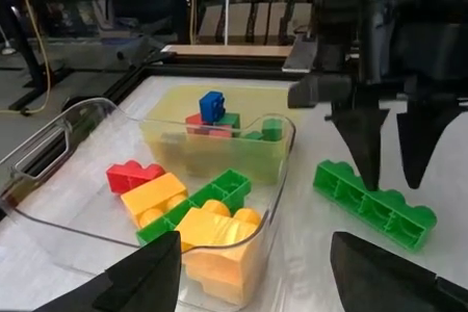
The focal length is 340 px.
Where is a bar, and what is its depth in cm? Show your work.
Location: (378, 205)
Opposite edges: (315, 171), (427, 233)
Size in the image = sqrt((427 - 315)**2 + (233 - 171)**2) = 128 px
True size ~ 12.7 cm
Depth = focal length * true size / size in the image = 340 * 12.7 / 128 = 33.7 cm
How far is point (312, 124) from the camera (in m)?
0.50
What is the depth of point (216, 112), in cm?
46.8
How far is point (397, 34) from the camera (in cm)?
25.6
